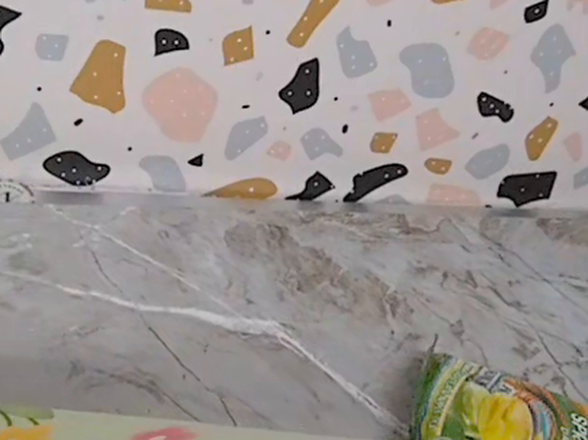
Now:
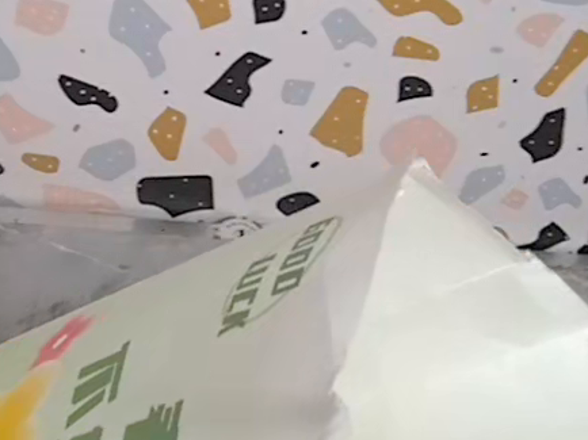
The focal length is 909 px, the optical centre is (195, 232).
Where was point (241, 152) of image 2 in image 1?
[0, 111]
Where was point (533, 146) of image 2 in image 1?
[291, 97]
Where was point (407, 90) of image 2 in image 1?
[163, 43]
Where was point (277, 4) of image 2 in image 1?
out of view
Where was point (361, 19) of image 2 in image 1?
out of view
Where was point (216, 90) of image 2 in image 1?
out of view
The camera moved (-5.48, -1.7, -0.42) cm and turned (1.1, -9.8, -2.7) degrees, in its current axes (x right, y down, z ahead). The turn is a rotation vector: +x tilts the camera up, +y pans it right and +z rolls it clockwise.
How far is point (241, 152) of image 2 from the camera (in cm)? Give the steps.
Match in image 1: (0, 111)
Lens distortion: small, but non-square pixels can throw off triangulation
Depth: about 64.5 cm
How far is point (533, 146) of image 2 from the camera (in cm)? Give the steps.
Match in image 1: (291, 97)
Lens distortion: small, but non-square pixels can throw off triangulation
Depth: about 66.2 cm
